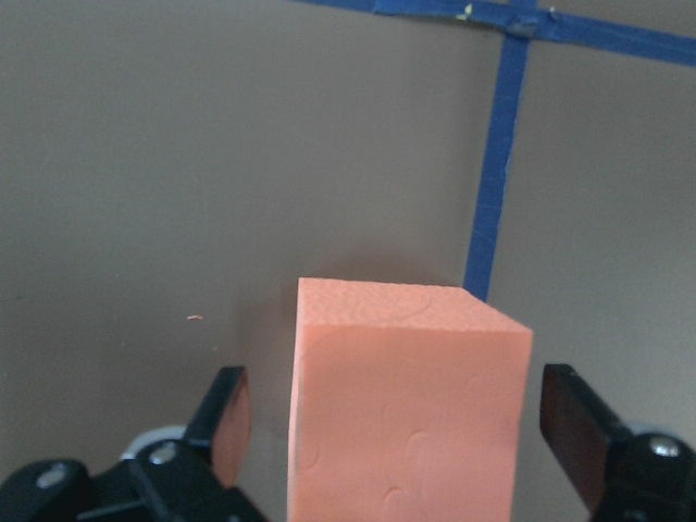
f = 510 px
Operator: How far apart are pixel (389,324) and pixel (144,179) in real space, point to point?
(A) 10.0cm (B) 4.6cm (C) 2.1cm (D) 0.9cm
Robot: A
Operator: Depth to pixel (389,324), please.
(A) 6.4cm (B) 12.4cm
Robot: B
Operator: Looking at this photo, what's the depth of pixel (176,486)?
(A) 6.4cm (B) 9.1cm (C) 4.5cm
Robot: B
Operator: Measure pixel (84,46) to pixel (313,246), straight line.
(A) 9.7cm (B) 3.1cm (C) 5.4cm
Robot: A
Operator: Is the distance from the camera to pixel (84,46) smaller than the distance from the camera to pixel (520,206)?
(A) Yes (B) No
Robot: A
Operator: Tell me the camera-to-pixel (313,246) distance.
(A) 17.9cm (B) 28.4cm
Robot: A
